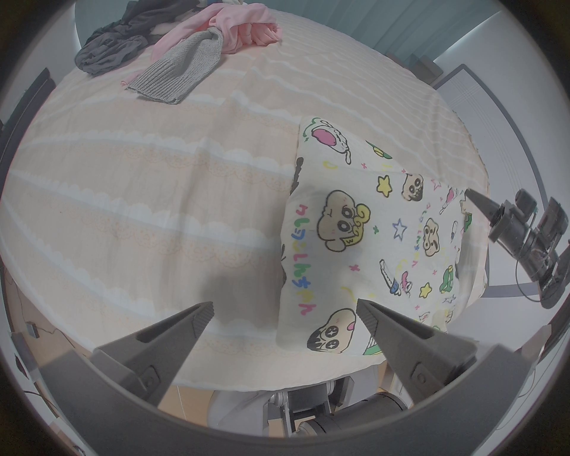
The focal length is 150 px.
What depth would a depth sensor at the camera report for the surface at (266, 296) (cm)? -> 12.0
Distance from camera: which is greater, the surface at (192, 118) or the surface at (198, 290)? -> surface at (192, 118)
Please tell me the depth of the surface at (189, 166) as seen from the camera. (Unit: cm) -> 12.3
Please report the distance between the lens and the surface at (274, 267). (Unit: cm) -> 12.9
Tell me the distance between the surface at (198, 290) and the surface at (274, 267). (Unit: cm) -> 6.5
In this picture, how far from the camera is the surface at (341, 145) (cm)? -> 12.5
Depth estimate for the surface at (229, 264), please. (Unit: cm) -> 11.7
